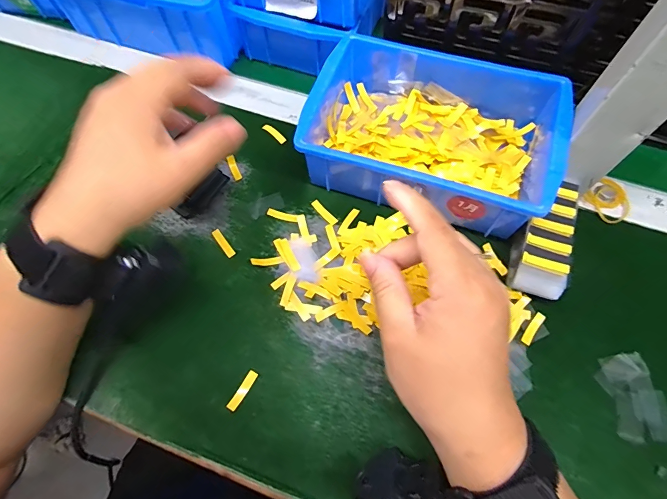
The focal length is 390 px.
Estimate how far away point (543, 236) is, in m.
0.293
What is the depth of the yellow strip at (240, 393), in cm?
28.2
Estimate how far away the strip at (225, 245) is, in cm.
33.3
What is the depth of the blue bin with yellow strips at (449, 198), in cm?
33.8
